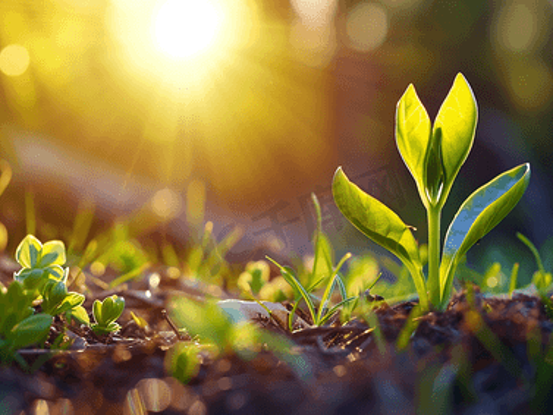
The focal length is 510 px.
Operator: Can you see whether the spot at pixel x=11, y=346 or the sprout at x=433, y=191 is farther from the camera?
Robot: the sprout at x=433, y=191
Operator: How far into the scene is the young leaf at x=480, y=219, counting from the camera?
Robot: approx. 0.159 m
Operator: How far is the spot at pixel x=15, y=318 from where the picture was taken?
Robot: approx. 0.138 m
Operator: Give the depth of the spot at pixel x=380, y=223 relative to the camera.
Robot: approx. 0.168 m
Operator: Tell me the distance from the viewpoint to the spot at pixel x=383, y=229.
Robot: approx. 0.169 m
